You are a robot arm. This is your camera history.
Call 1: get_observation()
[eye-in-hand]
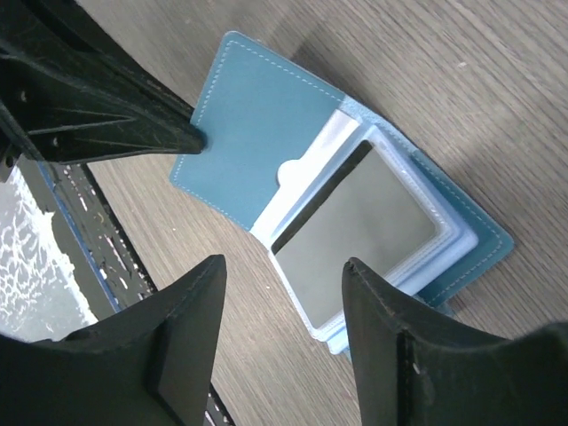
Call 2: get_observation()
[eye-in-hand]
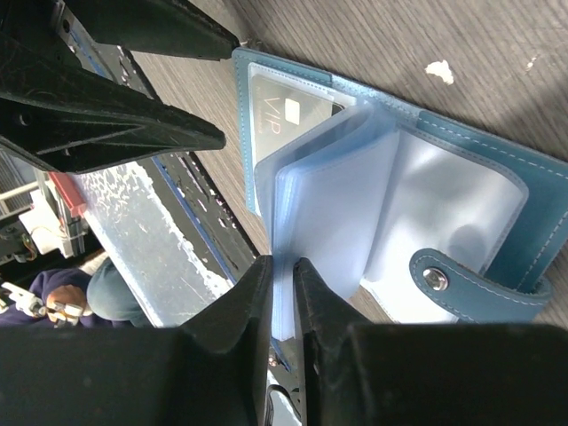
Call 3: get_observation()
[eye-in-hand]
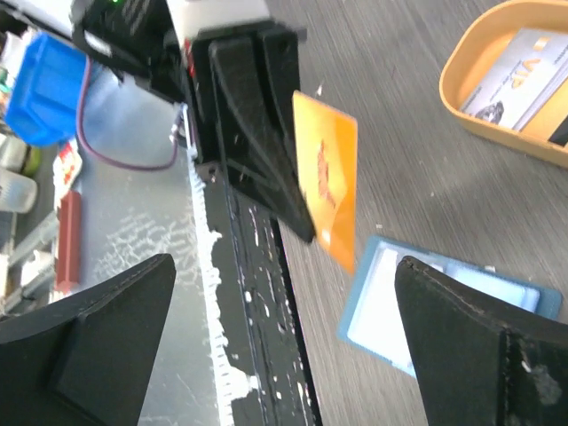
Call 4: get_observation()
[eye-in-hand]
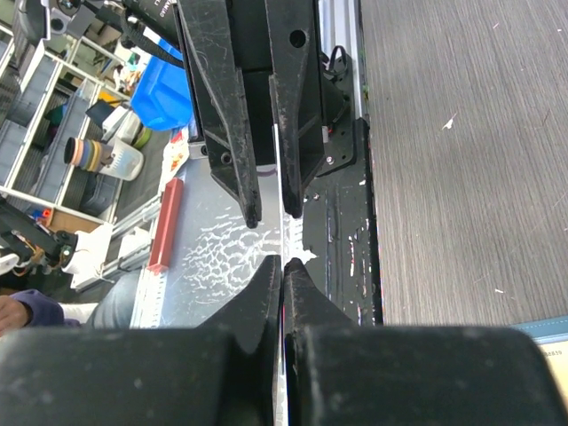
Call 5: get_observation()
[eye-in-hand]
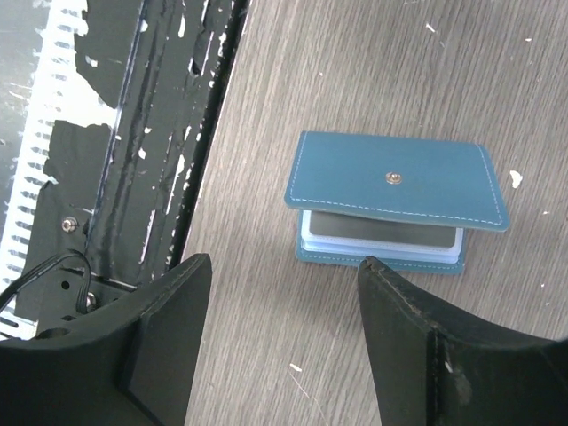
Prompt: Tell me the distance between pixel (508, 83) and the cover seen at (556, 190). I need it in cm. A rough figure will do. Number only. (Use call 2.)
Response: 4

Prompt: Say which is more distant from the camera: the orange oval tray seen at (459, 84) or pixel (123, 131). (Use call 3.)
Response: pixel (123, 131)

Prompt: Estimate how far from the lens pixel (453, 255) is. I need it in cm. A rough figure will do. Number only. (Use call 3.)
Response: 32

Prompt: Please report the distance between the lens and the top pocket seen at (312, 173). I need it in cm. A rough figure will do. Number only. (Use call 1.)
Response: 19

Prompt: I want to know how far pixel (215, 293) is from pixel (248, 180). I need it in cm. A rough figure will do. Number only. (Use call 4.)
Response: 50

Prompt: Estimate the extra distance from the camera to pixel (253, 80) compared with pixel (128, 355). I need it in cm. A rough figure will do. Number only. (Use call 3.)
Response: 11

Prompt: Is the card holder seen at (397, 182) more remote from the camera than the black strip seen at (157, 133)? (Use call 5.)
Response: Nope.

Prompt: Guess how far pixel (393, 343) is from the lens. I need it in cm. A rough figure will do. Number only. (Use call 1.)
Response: 7

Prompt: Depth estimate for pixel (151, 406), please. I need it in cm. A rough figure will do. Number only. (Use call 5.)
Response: 9

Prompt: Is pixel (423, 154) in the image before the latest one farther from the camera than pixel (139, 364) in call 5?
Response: Yep.

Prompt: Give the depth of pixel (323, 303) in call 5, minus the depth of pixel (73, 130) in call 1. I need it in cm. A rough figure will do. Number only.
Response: 6

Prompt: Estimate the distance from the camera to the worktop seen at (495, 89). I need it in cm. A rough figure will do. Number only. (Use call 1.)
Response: 15

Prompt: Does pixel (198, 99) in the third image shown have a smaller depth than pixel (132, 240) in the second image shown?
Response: Yep.

